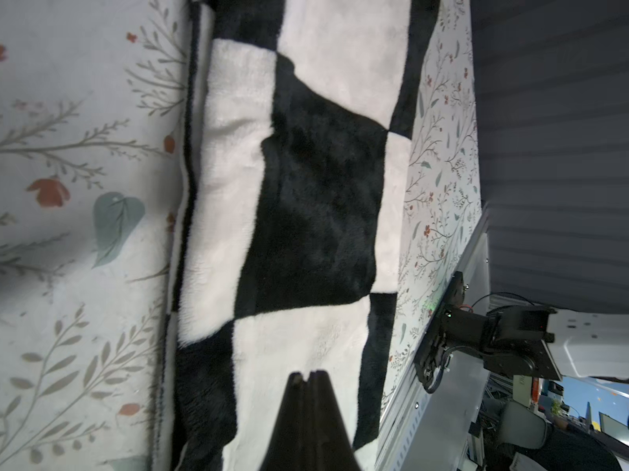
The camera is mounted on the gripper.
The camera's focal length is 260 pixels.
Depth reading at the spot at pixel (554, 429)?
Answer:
Approx. 192.0 cm.
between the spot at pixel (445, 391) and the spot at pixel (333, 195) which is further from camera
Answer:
The spot at pixel (445, 391).
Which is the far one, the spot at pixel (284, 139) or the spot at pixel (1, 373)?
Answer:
The spot at pixel (284, 139).
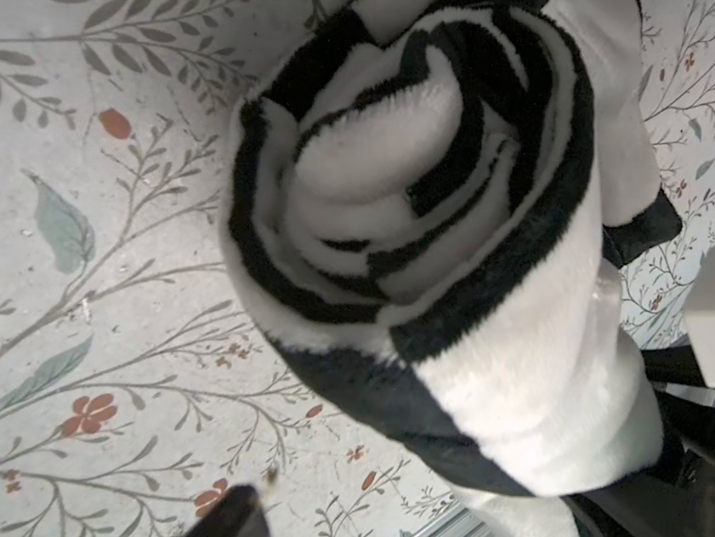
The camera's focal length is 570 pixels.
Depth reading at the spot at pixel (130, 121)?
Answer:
Approx. 17.9 cm.
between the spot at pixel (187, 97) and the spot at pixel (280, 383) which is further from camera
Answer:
The spot at pixel (280, 383).
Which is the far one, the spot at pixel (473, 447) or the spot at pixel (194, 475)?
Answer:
The spot at pixel (194, 475).
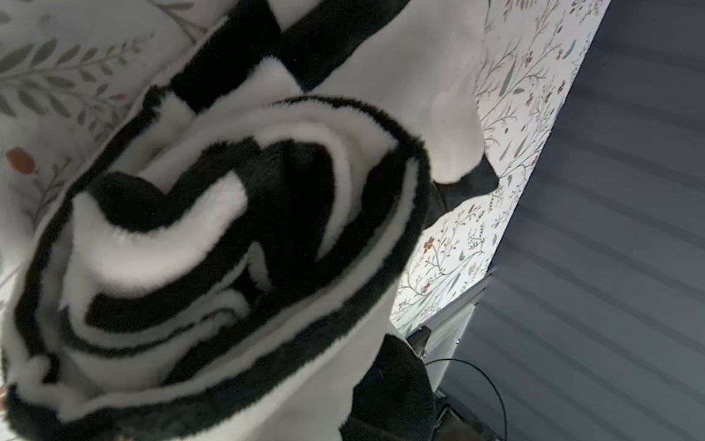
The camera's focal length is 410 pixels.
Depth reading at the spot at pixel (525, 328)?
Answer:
Approx. 71.7 cm.
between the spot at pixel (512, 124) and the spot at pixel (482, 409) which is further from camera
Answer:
The spot at pixel (482, 409).
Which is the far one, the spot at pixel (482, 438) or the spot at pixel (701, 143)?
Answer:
The spot at pixel (701, 143).
